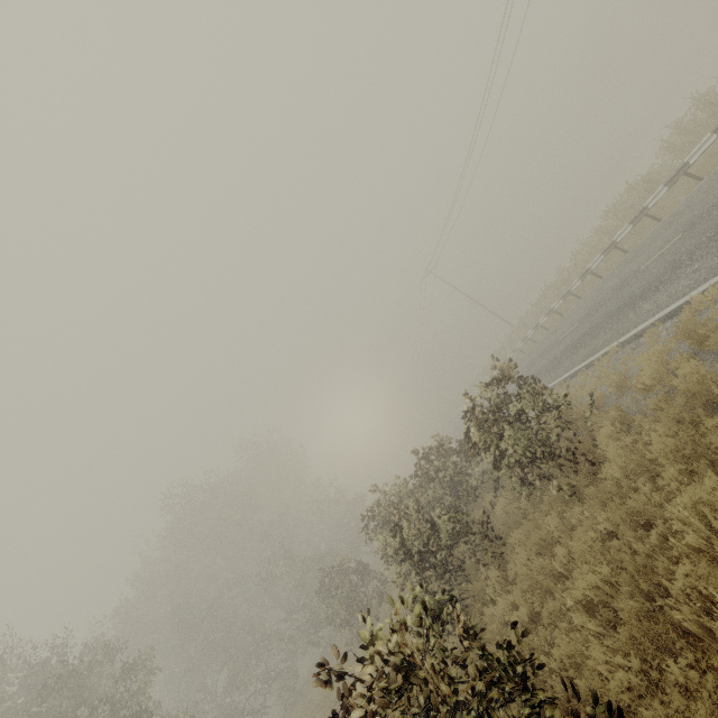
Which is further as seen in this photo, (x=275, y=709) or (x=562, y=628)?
(x=275, y=709)

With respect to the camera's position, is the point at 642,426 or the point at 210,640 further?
the point at 210,640

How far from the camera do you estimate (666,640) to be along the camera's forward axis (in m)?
3.64

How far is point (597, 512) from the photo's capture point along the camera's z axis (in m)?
5.84

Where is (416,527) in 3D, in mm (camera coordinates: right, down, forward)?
(1408, 4115, 8750)

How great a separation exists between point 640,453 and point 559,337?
13500mm

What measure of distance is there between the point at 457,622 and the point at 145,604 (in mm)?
30123

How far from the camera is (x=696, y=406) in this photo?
5.84 metres

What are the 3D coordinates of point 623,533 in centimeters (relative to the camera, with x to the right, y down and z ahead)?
(382, 252, 519)

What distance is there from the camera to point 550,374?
15.3 meters

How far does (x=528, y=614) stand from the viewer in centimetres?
630

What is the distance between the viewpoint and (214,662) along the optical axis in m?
23.5

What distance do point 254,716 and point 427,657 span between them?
2996cm

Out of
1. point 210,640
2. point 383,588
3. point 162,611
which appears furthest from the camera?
point 162,611

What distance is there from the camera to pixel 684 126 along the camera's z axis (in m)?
15.2

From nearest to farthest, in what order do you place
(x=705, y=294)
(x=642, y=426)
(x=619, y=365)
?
(x=642, y=426)
(x=705, y=294)
(x=619, y=365)

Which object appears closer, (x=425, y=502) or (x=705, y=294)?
(x=705, y=294)

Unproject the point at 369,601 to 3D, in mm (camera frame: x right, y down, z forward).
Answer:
(537, 12242, 18094)

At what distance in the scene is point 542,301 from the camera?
25.9 metres
